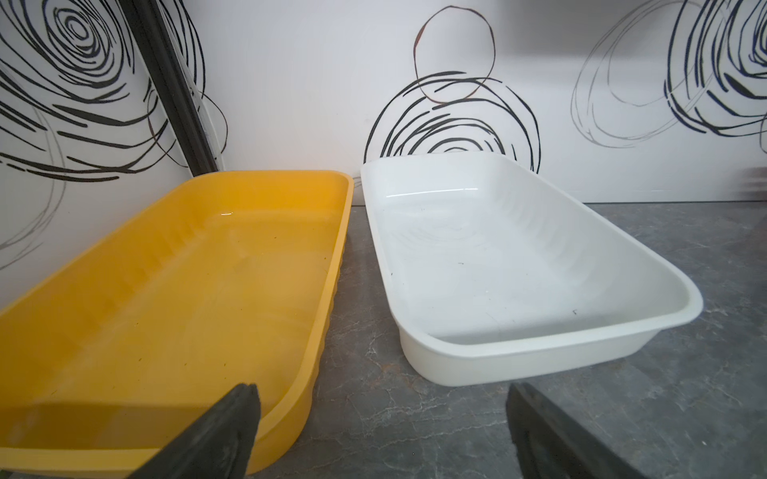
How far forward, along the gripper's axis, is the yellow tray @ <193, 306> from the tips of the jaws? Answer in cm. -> Depth-wise, along the approach, the yellow tray @ <193, 306> lies in front of the fingers by 17.2 cm.
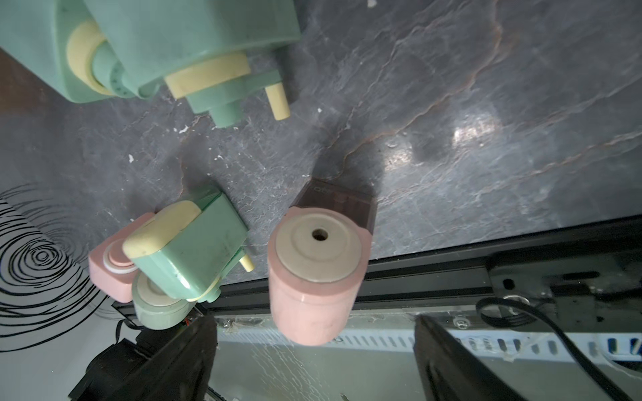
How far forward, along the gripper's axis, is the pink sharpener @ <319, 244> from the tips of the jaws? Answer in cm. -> Depth-wise, along the approach, the pink sharpener @ <319, 244> lies in front of the fingers by 3.2 cm.
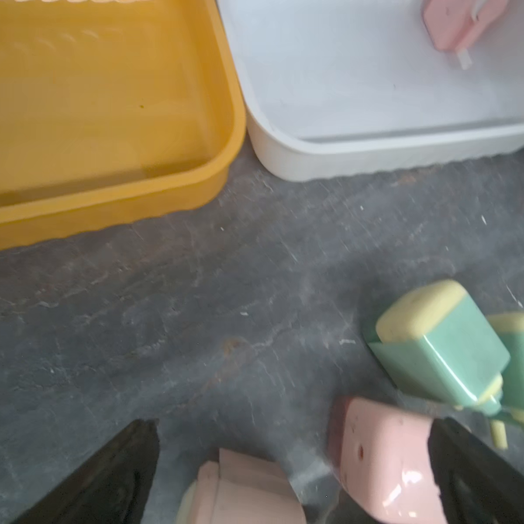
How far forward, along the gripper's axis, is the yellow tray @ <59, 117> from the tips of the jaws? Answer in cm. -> Depth-wise, along the approach, the yellow tray @ <59, 117> lies in front of the fingers by 20.9 cm.
